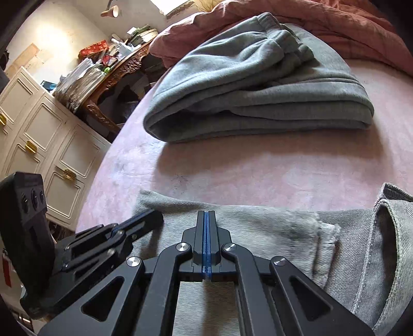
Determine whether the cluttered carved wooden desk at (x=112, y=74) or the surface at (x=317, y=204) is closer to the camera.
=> surface at (x=317, y=204)
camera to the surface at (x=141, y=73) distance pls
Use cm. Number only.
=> 109.5
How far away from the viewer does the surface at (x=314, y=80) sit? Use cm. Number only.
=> 10.8
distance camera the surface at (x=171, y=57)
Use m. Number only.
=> 0.441
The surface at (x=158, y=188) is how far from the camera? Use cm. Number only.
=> 20.9
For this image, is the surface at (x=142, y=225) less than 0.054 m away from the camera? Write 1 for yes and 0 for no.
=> 0
